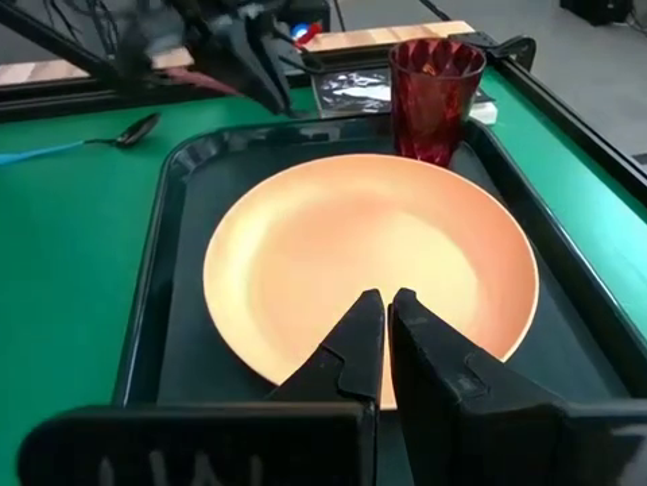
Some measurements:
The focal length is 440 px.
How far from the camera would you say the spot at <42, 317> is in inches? 13.4 inches
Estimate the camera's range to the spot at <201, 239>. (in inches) 15.4 inches
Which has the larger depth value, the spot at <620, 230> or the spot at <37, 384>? The spot at <620, 230>
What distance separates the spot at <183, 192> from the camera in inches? 17.2 inches
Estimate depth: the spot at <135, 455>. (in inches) 1.5 inches
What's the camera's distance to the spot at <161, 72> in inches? 23.1 inches
